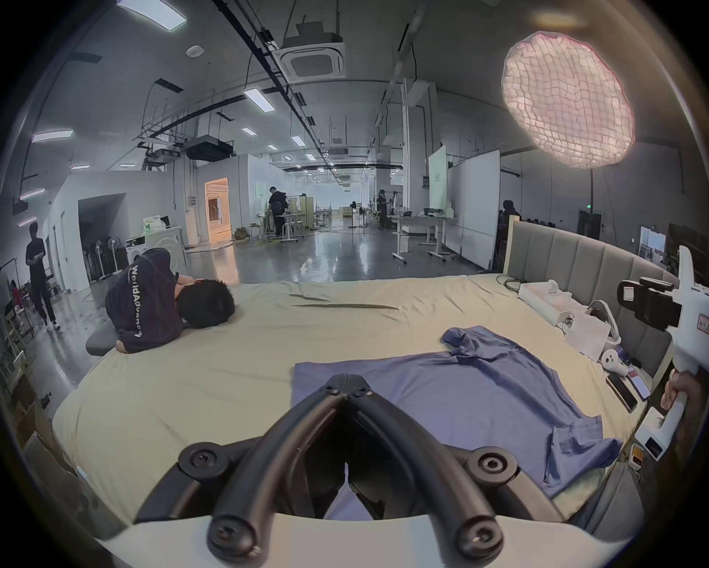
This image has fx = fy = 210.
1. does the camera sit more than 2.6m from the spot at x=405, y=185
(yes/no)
Yes
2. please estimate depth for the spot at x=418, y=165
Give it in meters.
5.2
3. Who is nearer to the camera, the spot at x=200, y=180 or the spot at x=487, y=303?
spot at x=487, y=303
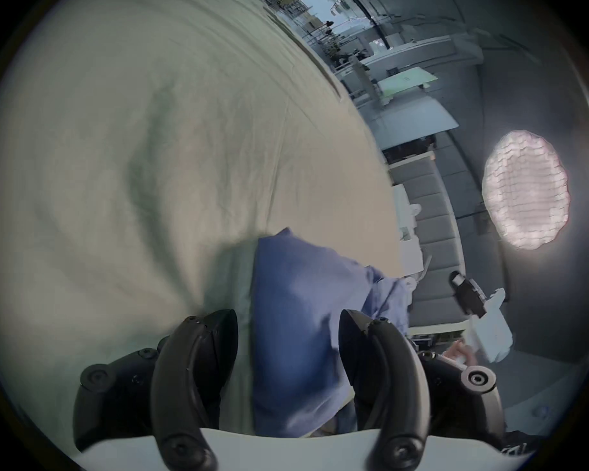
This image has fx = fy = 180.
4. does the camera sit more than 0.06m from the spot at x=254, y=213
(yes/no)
Yes
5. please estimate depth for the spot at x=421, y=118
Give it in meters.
2.2
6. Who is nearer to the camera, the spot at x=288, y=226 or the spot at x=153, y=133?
spot at x=153, y=133
